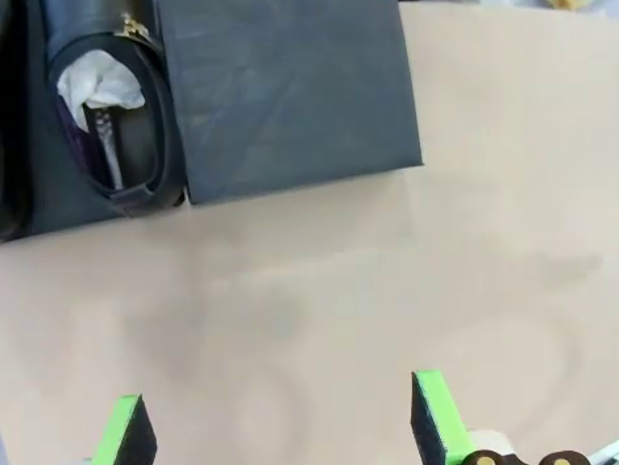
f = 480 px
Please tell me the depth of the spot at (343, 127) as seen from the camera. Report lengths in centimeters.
approximately 41.3 centimeters
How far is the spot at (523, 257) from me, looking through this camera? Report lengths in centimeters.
approximately 51.5 centimeters
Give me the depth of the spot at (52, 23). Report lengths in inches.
approximately 11.4 inches
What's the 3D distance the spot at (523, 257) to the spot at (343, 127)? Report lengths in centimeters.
approximately 26.7 centimeters
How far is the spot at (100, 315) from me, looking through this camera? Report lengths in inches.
approximately 16.9 inches
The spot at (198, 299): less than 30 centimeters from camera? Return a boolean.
false
